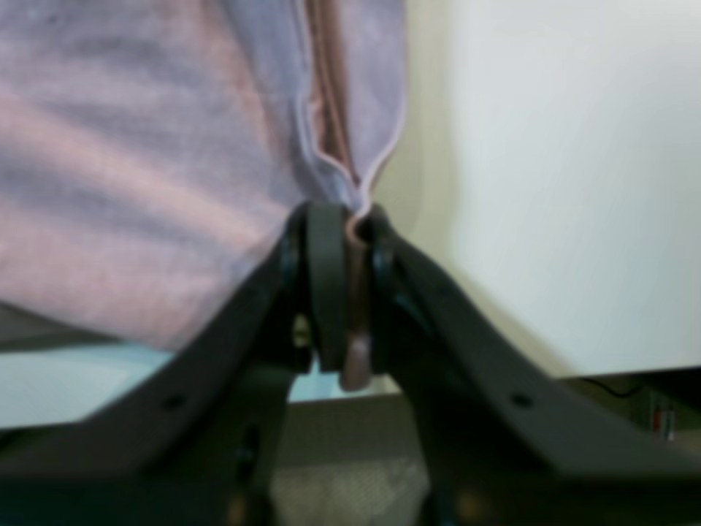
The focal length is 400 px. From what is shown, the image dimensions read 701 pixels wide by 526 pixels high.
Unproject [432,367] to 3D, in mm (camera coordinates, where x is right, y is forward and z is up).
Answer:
(15, 75, -19)

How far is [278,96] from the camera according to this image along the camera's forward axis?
0.11 m

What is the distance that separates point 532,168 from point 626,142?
3.0 cm

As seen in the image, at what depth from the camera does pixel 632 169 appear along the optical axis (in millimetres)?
120

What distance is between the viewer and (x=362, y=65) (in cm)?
10.6

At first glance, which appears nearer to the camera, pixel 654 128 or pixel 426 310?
pixel 426 310

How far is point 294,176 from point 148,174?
42mm

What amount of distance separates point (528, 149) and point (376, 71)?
0.05 metres

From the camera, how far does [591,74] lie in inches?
4.54

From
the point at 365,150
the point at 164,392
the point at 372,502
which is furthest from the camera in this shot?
the point at 372,502

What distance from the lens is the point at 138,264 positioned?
0.12m

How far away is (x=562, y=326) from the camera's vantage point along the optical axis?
0.13 m

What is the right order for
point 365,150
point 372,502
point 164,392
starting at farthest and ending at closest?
point 372,502 → point 365,150 → point 164,392

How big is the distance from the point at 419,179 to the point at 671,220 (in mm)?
81

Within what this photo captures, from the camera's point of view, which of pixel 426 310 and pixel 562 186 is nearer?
pixel 426 310

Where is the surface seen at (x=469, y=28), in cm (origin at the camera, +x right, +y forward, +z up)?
(3.3, 11.1, 6.6)

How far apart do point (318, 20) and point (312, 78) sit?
0.051ft

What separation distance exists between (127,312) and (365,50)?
98 mm

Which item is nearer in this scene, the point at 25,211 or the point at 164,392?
the point at 164,392

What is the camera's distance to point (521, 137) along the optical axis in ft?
0.38

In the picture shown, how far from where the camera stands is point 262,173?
11.4 centimetres

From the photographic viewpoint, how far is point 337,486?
825 mm

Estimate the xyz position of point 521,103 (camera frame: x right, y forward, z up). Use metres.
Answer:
(0.049, 0.115, 0.046)
